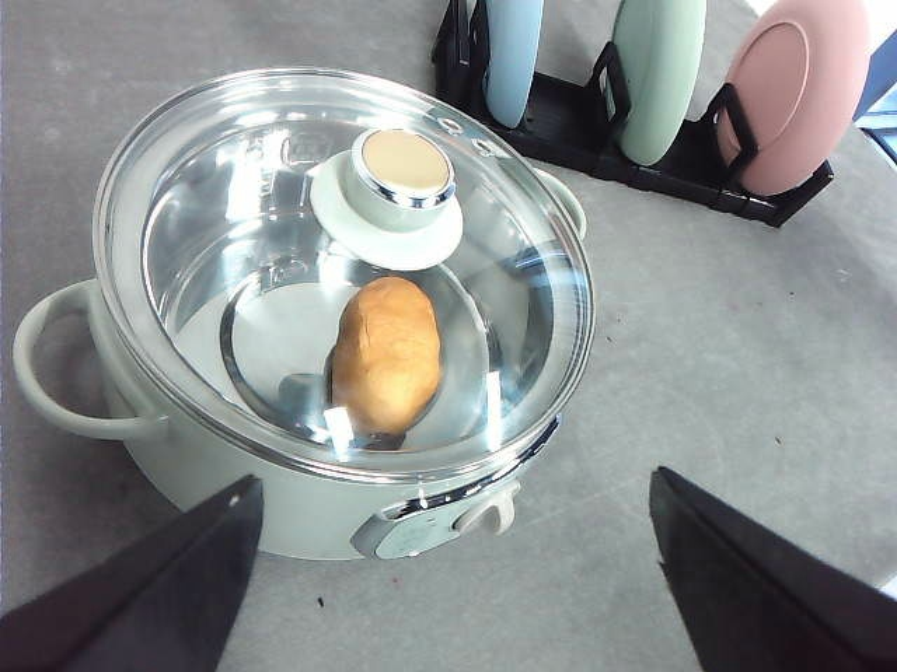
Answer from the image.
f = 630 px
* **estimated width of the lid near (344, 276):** 0.240 m.
